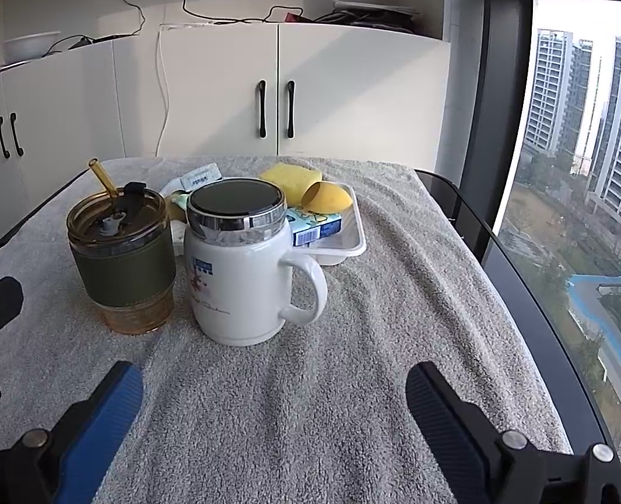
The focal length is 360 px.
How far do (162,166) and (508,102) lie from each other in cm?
75.4

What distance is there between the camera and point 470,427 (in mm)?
74

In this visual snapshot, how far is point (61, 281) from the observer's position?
1.110 feet

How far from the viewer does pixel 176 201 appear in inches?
16.68

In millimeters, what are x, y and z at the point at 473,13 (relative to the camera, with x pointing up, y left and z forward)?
(537, -381, 613)

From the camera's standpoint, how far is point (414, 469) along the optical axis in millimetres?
203

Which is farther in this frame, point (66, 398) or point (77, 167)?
point (77, 167)

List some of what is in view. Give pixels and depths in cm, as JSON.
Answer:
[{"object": "white tray", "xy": [351, 251], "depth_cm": 36.6}, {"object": "mug", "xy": [240, 271], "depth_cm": 25.0}, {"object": "grey towel", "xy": [272, 446], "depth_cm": 21.4}]

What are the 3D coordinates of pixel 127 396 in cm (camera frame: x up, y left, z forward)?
(-4.2, 5.2, 8.7)

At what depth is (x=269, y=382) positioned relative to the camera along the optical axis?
26.1 cm

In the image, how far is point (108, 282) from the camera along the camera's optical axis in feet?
0.80

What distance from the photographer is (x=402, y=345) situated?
303 millimetres

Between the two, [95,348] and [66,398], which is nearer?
[66,398]

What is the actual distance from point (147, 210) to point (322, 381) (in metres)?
0.20

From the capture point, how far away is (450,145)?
0.79 meters

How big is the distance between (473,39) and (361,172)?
0.43 m

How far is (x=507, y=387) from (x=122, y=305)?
0.33 meters

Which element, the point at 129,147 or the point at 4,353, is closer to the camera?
the point at 4,353
